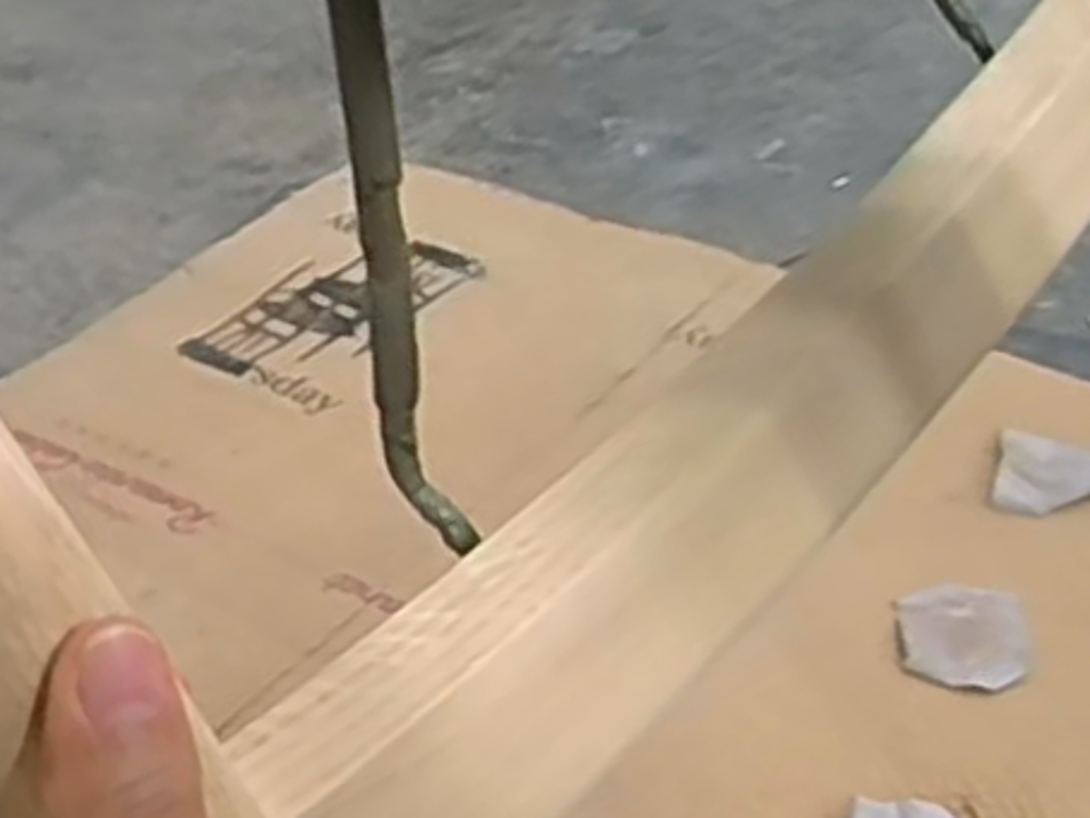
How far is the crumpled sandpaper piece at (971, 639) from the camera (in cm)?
133.6
